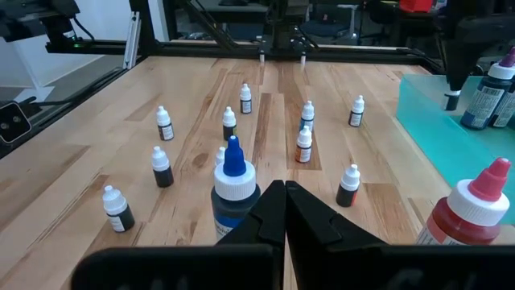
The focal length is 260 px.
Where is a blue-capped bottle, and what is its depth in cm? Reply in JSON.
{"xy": [236, 192], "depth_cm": 16.7}
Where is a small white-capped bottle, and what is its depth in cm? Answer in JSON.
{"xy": [302, 152], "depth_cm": 32.5}
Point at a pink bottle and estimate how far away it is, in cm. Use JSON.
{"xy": [467, 213], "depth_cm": 15.5}
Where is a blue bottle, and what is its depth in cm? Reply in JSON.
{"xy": [494, 85], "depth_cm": 37.2}
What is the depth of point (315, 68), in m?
0.65
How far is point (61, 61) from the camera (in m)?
2.22
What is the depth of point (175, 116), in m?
0.43
